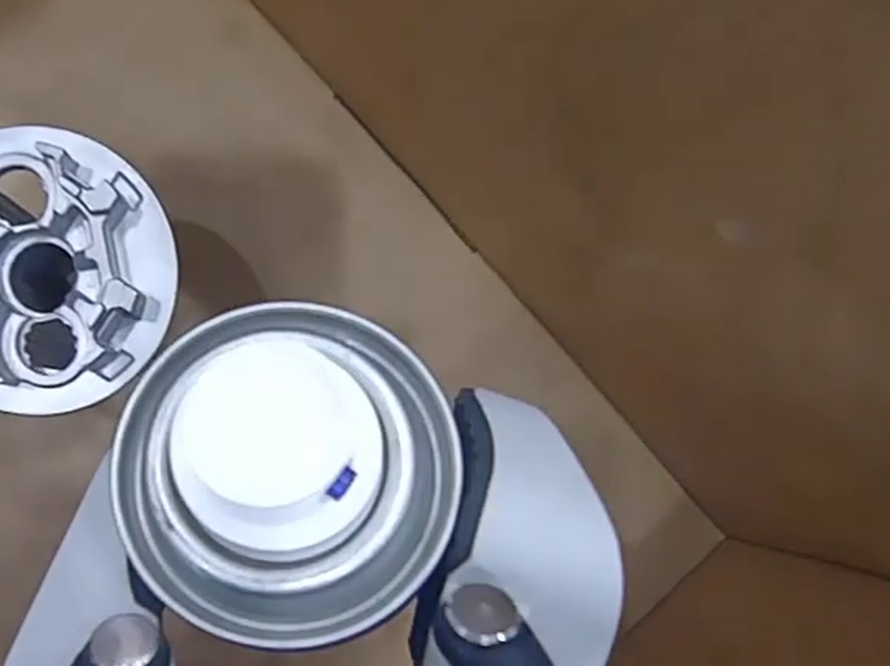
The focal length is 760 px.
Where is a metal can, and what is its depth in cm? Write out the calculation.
Position in the image: (289, 445)
Endpoints: (111, 476), (459, 476)
Size in the image = 459 - 111 = 348 px
True size: about 4.3 cm
Distance from the camera = focal length * true size / size in the image = 760 * 4.3 / 348 = 9.4 cm
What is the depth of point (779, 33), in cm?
8.8
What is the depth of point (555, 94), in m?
0.133
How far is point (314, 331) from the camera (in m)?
0.096
